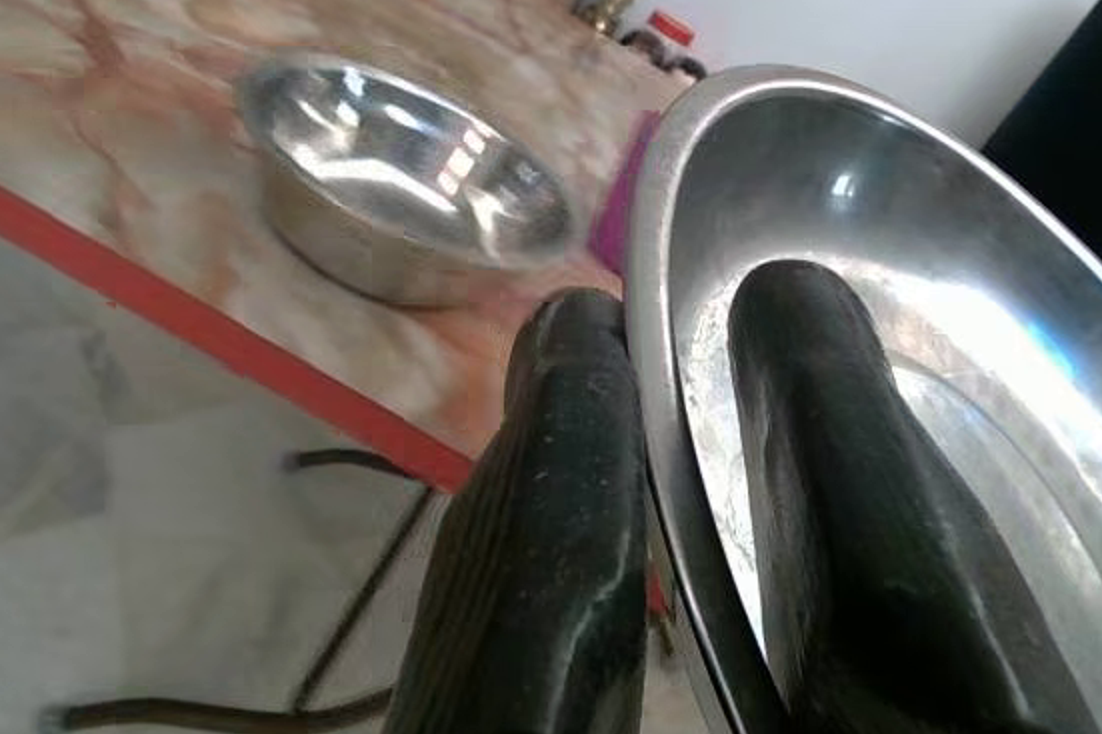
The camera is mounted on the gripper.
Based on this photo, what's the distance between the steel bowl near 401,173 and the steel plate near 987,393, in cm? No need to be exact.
Just about 28 centimetres.

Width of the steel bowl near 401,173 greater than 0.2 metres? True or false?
false

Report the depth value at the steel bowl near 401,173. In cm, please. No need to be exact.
Depth: 38 centimetres.

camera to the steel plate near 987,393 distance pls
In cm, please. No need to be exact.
I'd estimate 19 centimetres.

